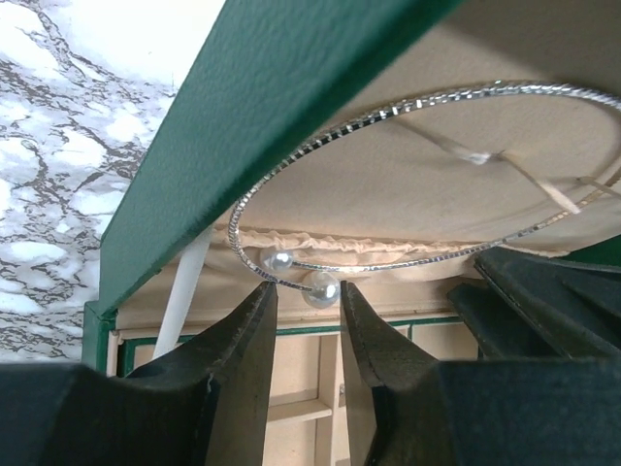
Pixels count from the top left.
Question: What's the z-distance of the surface at column 274, row 86 from the camera?
Answer: 66 millimeters

Question: How far from the surface at column 358, row 327 is the surface at column 284, row 94?
Answer: 57 millimeters

Question: Which lies at a shorter distance from the camera: the surface at column 284, row 94 or the surface at column 4, row 38?
Answer: the surface at column 284, row 94

Question: Say the depth of the surface at column 355, row 22.
Answer: 50 millimeters

Question: What distance separates the surface at column 494, row 355 from the camera?
Answer: 208 millimeters

